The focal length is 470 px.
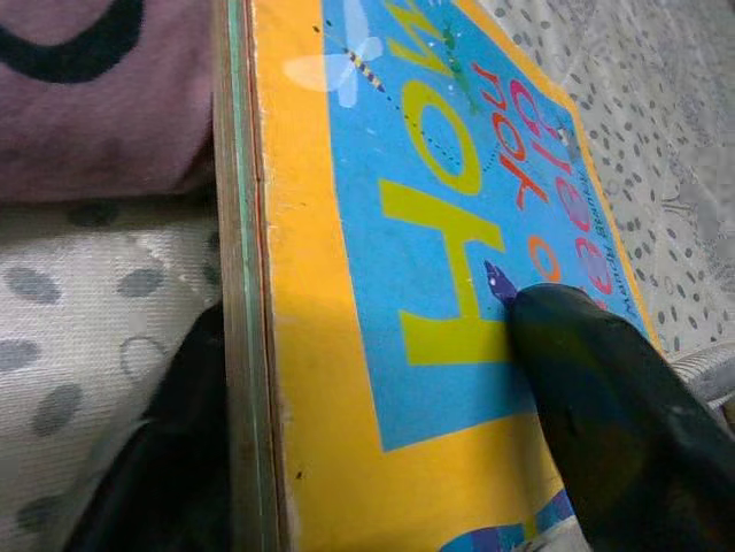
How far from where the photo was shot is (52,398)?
83 millimetres

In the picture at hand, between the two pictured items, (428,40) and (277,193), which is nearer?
(277,193)

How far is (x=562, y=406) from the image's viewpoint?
8.1 cm

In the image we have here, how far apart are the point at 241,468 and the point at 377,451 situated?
20mm

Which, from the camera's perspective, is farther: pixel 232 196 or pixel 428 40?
pixel 428 40

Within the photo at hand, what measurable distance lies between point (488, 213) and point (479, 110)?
3.7 cm

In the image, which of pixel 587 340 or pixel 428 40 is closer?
pixel 587 340

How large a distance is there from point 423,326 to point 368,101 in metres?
0.047

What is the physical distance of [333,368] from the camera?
70mm

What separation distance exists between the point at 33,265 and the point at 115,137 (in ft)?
0.101

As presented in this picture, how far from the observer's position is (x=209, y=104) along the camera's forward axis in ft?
0.274

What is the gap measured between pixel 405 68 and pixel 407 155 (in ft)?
0.083

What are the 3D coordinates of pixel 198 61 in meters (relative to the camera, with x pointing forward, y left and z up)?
(0.082, 0.031, 0.038)

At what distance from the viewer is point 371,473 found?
7.0 cm

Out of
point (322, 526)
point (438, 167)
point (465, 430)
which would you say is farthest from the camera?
point (438, 167)

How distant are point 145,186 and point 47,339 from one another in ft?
0.108

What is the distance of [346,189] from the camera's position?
0.269 feet

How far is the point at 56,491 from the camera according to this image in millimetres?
79

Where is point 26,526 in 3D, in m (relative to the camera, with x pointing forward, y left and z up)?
(0.076, 0.056, -0.041)

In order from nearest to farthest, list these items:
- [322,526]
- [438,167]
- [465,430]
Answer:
[322,526], [465,430], [438,167]

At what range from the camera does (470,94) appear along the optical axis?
135mm

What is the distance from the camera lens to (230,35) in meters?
0.076

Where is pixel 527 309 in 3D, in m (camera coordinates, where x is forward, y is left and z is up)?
(0.095, -0.032, -0.007)
